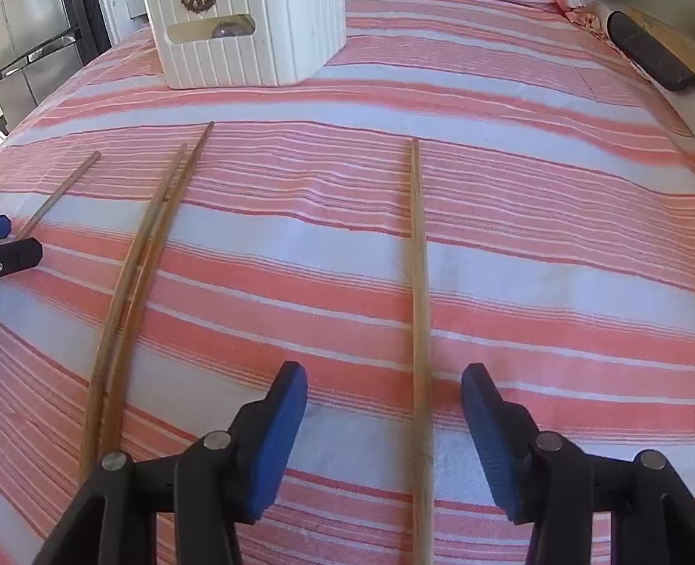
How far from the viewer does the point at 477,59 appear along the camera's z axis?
275mm

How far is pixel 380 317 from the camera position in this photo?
0.465ft

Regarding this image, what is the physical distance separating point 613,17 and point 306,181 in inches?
20.90

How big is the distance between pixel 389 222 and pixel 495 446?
11.4 cm

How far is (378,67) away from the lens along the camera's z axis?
269 millimetres

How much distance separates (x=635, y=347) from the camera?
121mm

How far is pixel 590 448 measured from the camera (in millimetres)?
102

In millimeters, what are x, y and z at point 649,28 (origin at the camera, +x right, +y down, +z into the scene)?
(365, -317, 251)

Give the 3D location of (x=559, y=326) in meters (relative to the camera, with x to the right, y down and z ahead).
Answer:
(0.086, 0.019, 0.132)

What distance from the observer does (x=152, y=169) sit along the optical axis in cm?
21.2

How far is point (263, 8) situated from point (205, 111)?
0.295 feet

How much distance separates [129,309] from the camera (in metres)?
0.147

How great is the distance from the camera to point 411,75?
257mm

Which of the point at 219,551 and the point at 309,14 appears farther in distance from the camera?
the point at 309,14

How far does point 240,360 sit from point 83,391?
0.079m

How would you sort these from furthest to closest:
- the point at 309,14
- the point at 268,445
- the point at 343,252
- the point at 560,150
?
the point at 309,14 > the point at 560,150 > the point at 343,252 > the point at 268,445

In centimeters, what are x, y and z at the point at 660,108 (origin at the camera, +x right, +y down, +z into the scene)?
(30.1, -17.1, 23.0)

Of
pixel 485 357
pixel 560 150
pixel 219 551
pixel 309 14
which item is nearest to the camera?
pixel 219 551

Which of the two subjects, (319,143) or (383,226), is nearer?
(383,226)

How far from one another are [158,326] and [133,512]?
0.098 metres

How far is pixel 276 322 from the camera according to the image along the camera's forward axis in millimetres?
143

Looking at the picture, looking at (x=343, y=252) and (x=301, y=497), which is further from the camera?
(x=343, y=252)

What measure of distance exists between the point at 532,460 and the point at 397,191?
0.144 metres
